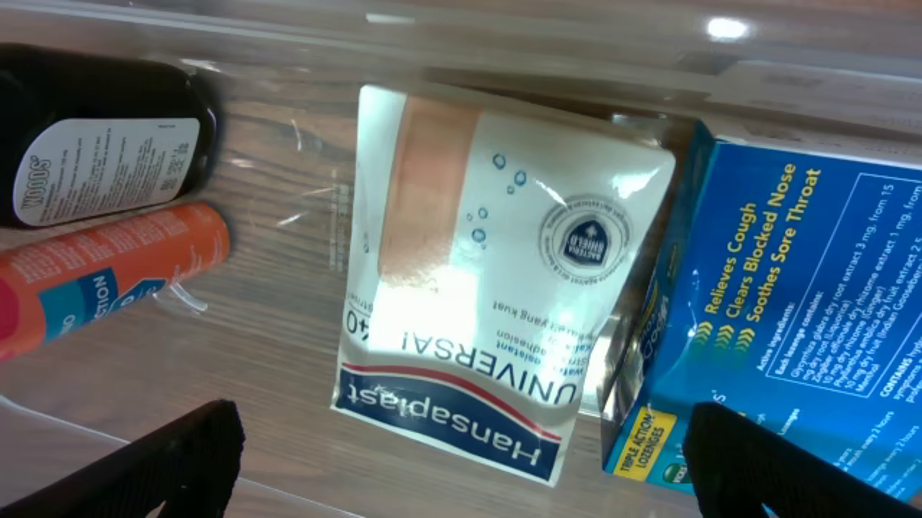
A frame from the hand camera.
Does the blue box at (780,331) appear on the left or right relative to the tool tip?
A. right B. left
A
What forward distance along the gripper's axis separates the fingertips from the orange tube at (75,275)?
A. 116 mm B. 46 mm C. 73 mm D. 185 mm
B
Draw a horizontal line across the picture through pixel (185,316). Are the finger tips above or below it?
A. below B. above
A
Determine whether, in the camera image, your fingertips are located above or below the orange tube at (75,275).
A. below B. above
A
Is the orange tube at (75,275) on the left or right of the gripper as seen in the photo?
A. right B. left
B
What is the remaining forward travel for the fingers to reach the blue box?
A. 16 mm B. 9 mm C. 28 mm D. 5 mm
C
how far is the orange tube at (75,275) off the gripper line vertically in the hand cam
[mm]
11 mm up
